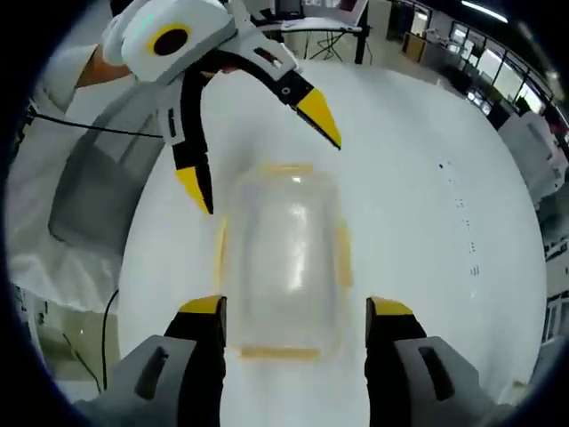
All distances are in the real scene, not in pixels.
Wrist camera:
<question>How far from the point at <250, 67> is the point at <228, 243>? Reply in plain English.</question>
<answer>The direct distance between the point at <228, 243> and the point at <250, 67> works out to 20.0 centimeters.</answer>
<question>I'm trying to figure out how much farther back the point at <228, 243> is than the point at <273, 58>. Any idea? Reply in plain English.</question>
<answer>Taking the point at <273, 58> as the reference, the point at <228, 243> is farther away by 13.3 centimeters.</answer>
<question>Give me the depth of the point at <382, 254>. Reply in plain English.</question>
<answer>The range from the camera to the point at <382, 254> is 21.7 centimeters.</answer>
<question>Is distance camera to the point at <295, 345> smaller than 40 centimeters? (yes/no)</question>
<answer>Yes</answer>
